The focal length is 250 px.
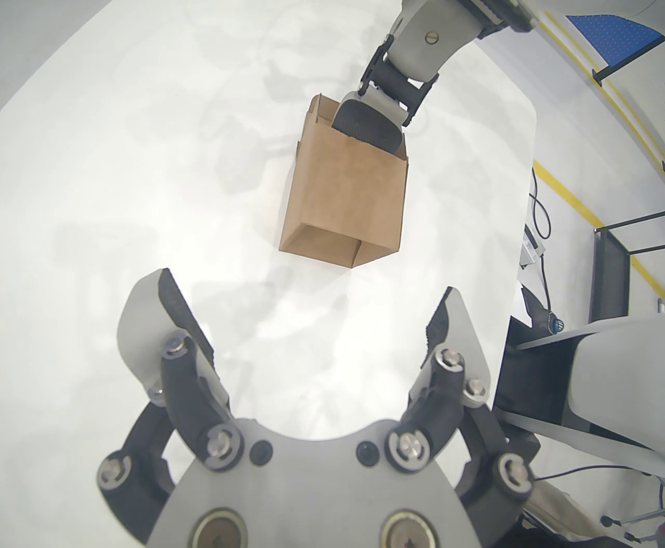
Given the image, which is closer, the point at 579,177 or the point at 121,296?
the point at 121,296

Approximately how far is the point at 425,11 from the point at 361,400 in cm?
30.3

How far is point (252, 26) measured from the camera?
0.261 m

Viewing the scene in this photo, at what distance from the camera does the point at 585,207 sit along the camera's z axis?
4.850 feet

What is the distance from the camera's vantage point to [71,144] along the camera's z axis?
0.188 metres

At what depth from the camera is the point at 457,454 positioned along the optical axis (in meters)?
0.276

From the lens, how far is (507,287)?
0.351 metres

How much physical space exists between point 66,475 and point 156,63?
1.168 feet

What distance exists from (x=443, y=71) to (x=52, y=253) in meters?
0.531

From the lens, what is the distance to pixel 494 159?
381mm

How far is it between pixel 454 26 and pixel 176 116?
230mm

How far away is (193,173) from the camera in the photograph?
221 millimetres

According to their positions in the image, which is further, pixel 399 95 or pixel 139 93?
pixel 139 93

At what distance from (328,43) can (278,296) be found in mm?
318

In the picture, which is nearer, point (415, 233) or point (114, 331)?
point (114, 331)

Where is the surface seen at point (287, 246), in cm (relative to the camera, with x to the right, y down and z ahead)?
(-2.8, -2.9, 22.7)

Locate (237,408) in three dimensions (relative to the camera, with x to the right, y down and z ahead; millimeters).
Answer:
(-67, 110, 206)

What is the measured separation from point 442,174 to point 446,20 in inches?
8.58

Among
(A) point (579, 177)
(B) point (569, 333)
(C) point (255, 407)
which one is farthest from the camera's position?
(A) point (579, 177)

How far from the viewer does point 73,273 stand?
0.179 meters

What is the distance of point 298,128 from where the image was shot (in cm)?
26.5

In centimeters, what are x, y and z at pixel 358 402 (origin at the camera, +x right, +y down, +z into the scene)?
(4.1, 12.4, 24.4)

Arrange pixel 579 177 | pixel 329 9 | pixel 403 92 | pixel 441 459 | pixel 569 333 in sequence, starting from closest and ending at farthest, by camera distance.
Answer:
pixel 403 92
pixel 441 459
pixel 329 9
pixel 569 333
pixel 579 177
